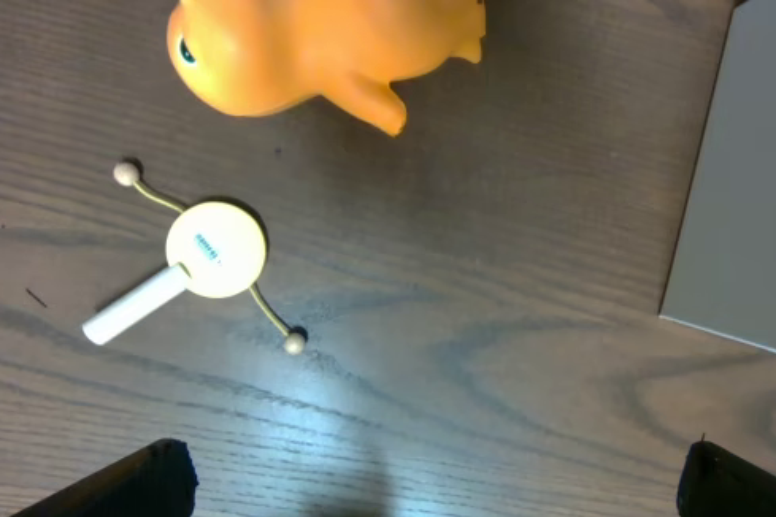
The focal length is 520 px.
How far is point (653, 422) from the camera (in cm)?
32.0
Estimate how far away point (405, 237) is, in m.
0.289
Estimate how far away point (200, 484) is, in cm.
29.1
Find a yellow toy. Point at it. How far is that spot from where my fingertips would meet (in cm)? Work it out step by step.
Where the fingertips would meet: at (423, 468), depth ≈ 9.5 cm
Yellow toy: at (264, 54), depth ≈ 21.3 cm
Ahead = object depth − fingertip depth = 21.3 − 9.5 = 11.8 cm
Right of the fingertips ≈ -6.7 cm
Down from the fingertips ≈ -13.0 cm
Distance = √(ahead² + right² + down²) = √(11.8² + (-6.7)² + (-13.0)²) = 18.8 cm
